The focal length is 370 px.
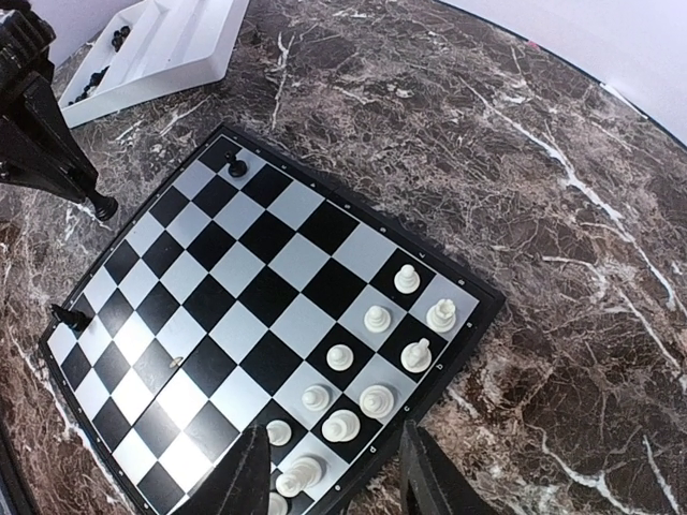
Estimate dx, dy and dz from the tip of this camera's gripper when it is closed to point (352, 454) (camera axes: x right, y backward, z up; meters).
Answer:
(0.011, -0.101, -0.063)

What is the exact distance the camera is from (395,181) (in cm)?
28.0

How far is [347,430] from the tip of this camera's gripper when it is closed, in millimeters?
111

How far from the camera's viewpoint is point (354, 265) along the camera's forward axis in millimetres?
241

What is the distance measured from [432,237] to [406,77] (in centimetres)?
17.4

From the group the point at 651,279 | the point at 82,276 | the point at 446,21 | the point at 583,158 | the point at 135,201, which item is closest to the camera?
the point at 651,279

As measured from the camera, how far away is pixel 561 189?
25.3 centimetres

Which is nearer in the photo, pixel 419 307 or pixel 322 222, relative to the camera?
pixel 419 307

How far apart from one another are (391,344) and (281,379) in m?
0.071

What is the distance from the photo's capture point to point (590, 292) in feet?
0.720

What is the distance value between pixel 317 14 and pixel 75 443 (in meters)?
0.536

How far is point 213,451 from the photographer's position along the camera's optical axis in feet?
0.681

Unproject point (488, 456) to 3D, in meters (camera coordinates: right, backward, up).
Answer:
(0.097, -0.194, -0.124)

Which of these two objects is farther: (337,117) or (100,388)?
(337,117)

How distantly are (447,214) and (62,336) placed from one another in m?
0.340

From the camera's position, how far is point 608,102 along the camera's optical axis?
27.8cm

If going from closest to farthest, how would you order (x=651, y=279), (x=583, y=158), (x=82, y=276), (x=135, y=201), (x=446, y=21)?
(x=651, y=279), (x=583, y=158), (x=82, y=276), (x=135, y=201), (x=446, y=21)

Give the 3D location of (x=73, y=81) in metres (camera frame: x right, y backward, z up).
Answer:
(-0.386, -0.408, 0.263)

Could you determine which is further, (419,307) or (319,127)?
(319,127)

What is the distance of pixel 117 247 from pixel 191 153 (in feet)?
0.351

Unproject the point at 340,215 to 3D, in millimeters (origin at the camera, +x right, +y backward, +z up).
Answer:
(5, -258, 30)

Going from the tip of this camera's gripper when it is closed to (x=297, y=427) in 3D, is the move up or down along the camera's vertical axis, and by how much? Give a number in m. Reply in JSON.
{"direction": "down", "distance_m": 0.050}

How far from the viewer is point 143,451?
8.41 inches

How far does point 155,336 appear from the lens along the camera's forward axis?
0.806 ft

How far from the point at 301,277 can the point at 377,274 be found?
0.050m

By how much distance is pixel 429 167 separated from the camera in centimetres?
28.0

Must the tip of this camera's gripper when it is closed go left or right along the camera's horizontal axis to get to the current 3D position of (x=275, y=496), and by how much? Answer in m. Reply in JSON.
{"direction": "left", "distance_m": 0.035}
